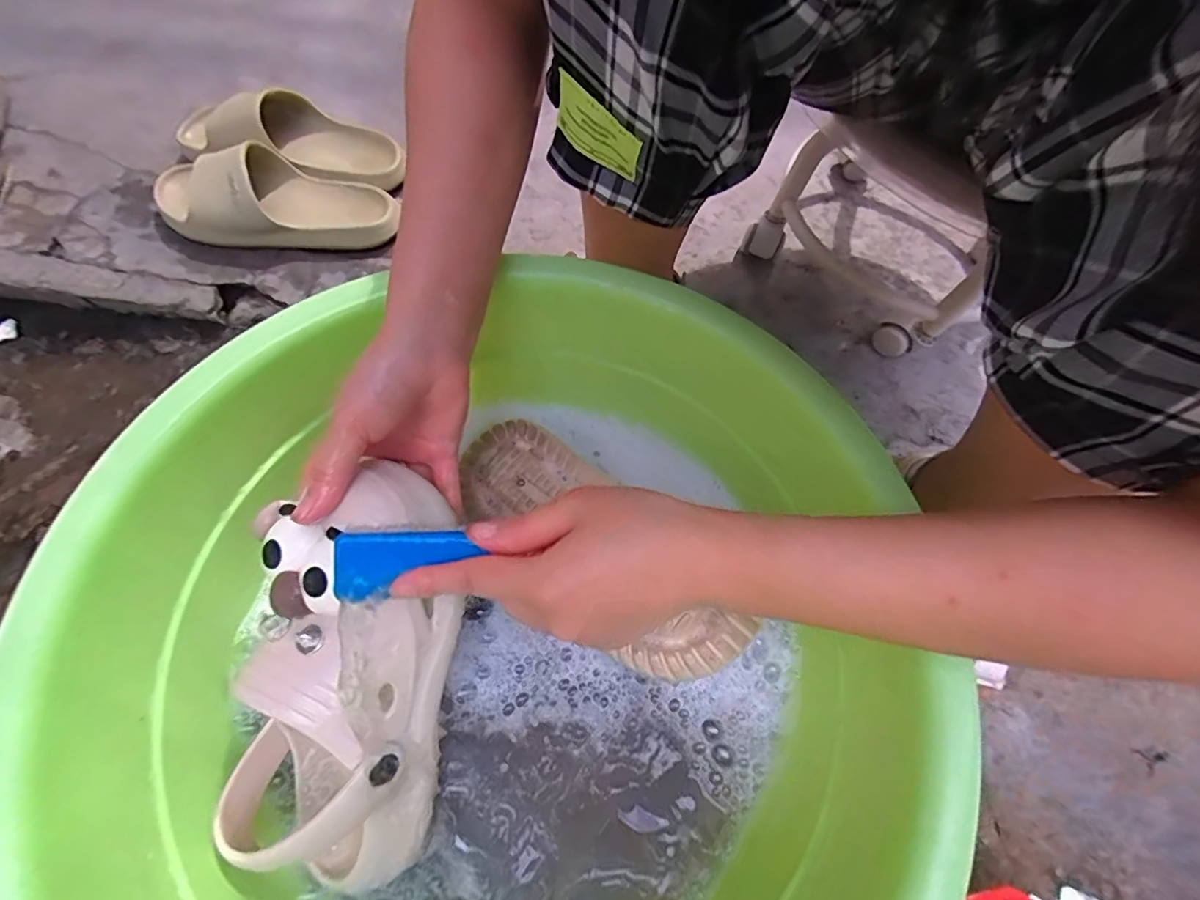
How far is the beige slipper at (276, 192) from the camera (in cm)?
55.4
